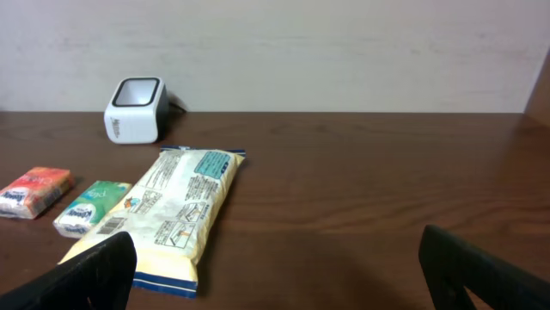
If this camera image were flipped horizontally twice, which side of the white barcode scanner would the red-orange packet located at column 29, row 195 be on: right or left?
left

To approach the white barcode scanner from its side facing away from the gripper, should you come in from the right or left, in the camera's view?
left

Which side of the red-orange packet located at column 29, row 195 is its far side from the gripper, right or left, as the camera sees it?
left

